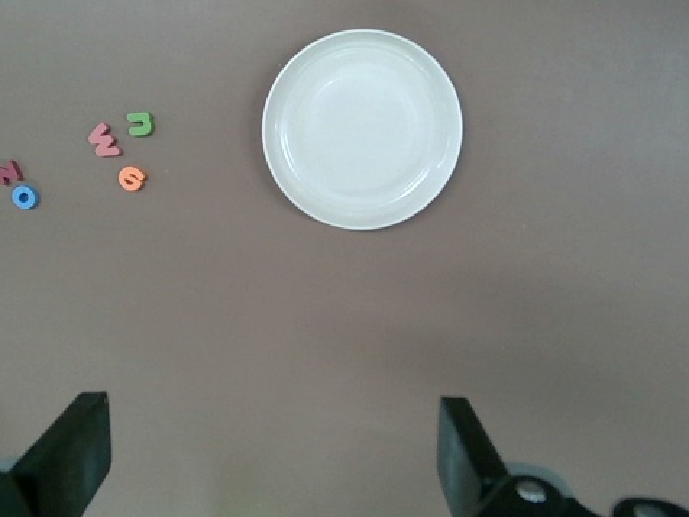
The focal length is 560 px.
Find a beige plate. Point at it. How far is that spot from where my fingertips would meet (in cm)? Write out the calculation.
Where the fingertips would meet: pixel (279, 409), depth ≈ 16.4 cm
Beige plate: pixel (362, 129), depth ≈ 57.5 cm
Forward = object depth - fingertip depth = 57.5 - 16.4 = 41.1 cm
Right of the fingertips ≈ 5.8 cm
Down from the fingertips ≈ -13.7 cm
Total distance = sqrt(forward^2 + right^2 + down^2) = sqrt(41.1^2 + 5.8^2 + (-13.7)^2) = 43.7 cm
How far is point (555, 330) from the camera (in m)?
0.613
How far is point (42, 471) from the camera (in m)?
0.113
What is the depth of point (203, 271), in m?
0.618
